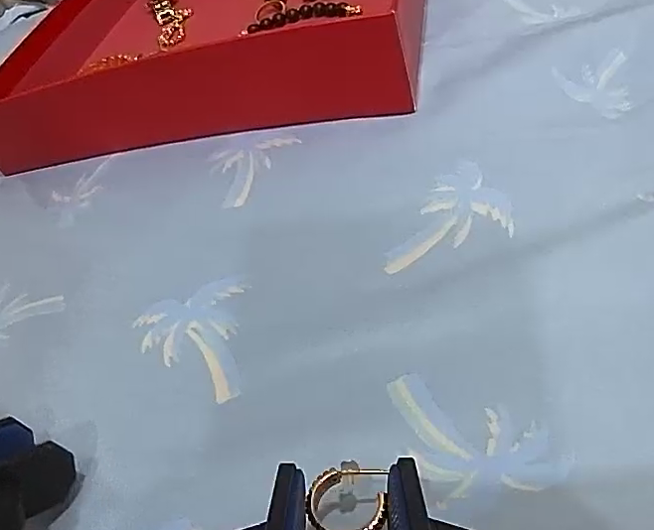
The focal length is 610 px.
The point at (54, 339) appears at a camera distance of 0.208 m.
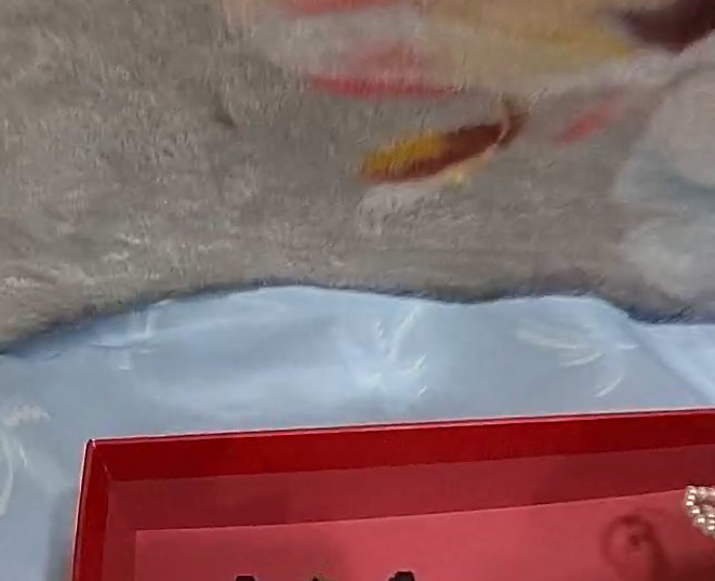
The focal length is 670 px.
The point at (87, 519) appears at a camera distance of 0.143 m.
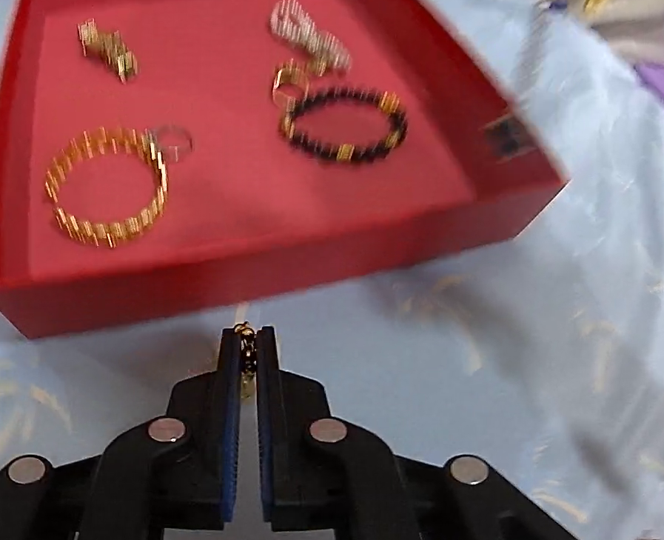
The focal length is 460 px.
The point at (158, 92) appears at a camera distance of 0.221 m.
